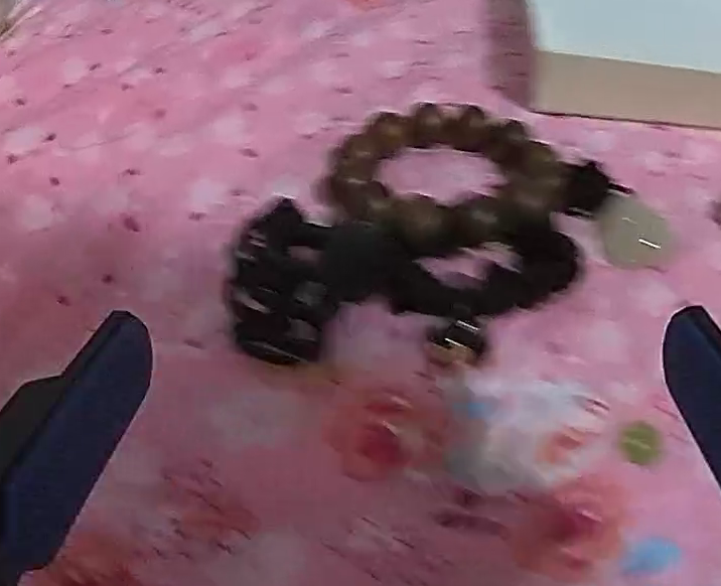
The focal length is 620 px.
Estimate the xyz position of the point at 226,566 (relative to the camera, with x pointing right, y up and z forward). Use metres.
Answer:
(-0.034, -0.072, 0.147)

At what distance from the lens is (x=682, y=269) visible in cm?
20.6

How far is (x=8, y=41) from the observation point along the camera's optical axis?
0.32 metres

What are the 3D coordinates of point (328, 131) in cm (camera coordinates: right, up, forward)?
(-1.4, 6.9, 26.1)

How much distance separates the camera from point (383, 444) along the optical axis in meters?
0.17

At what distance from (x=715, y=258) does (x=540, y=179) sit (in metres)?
0.08

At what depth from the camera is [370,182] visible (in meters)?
0.22

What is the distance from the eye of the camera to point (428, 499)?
0.524ft

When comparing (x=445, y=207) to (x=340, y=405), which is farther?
(x=445, y=207)

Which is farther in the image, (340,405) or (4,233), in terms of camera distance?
(4,233)

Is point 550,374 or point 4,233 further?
point 4,233

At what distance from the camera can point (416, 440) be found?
0.17 metres

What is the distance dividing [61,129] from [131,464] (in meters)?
0.15

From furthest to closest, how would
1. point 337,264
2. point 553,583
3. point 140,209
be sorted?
1. point 140,209
2. point 337,264
3. point 553,583

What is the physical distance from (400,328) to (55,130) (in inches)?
6.70

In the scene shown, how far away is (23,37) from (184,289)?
24.0cm

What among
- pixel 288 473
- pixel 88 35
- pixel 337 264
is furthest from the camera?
pixel 88 35

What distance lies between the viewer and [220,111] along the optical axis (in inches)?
10.08

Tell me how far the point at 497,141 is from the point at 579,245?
0.06 meters

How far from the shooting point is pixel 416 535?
0.503ft

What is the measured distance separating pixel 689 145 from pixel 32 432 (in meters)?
0.28

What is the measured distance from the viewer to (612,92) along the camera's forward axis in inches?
10.05

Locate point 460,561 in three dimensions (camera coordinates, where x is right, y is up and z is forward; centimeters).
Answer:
(2.4, -7.0, 14.8)
